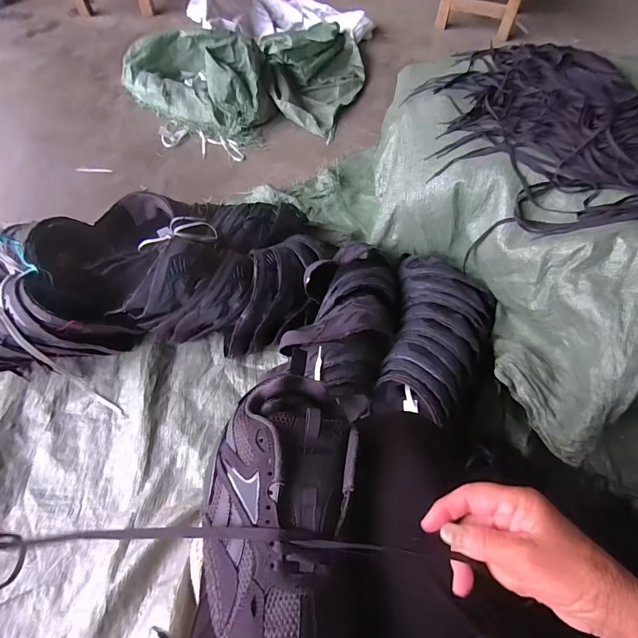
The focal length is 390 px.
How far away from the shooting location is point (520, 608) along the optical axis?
308 millimetres

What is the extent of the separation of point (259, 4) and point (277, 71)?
22.72 inches

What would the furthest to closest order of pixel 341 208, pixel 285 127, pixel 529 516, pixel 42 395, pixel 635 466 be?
pixel 285 127, pixel 341 208, pixel 42 395, pixel 635 466, pixel 529 516

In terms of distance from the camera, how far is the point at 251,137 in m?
1.20

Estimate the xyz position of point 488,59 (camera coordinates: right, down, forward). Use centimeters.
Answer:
(34.9, -53.6, 79.6)

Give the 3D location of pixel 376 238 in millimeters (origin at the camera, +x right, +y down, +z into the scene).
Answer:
(129, -181, 868)

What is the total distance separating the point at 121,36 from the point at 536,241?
1909 mm

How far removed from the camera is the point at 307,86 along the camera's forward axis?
1.32 meters

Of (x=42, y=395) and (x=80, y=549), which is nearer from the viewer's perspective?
(x=80, y=549)

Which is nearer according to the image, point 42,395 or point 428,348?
point 428,348

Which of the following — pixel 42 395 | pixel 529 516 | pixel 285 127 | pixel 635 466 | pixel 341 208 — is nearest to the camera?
pixel 529 516

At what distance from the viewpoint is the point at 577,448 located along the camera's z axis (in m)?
0.57

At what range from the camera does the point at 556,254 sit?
619mm

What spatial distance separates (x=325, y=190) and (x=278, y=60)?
0.58m

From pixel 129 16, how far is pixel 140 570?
2.05m

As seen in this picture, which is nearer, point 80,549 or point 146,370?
point 80,549

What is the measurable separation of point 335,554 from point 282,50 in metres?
1.46

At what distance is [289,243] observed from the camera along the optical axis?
2.698 feet

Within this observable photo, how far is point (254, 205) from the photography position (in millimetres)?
875

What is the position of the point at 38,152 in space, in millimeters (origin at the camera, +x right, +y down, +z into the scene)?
(-875, -518, 1202)

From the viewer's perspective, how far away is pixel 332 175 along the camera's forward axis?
1.08 meters

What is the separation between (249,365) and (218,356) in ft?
0.24

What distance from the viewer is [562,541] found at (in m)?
0.26
